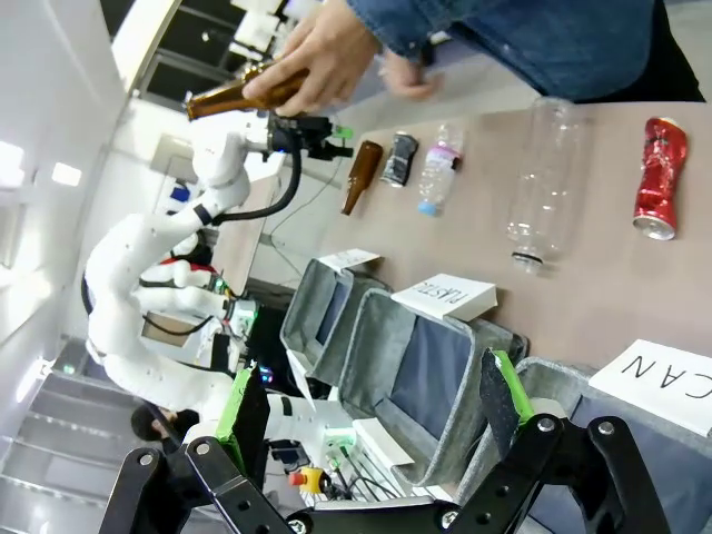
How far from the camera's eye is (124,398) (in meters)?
4.046

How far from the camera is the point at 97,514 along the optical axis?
2.353 meters

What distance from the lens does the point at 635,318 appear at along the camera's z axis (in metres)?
0.365

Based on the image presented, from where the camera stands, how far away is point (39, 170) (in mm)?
2452

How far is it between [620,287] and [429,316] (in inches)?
9.51

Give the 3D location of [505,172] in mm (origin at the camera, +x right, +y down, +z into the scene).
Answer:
(226, -159, 594)

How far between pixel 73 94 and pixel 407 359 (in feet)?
12.021

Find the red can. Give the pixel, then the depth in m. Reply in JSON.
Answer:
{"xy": [656, 178], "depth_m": 0.337}

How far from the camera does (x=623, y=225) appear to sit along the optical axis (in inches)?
15.84

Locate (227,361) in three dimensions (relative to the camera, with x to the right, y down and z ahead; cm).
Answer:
(-61.0, 39.5, 174.9)

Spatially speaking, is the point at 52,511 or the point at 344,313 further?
the point at 52,511

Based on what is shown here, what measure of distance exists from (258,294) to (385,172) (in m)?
1.293

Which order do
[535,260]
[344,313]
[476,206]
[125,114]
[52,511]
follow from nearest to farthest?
[535,260] < [476,206] < [344,313] < [52,511] < [125,114]

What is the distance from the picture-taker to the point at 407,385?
2.154 feet

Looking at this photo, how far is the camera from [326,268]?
0.910 m

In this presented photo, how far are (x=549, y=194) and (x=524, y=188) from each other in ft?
0.160

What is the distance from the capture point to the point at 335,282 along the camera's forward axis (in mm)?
913

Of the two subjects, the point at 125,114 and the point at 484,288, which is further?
the point at 125,114
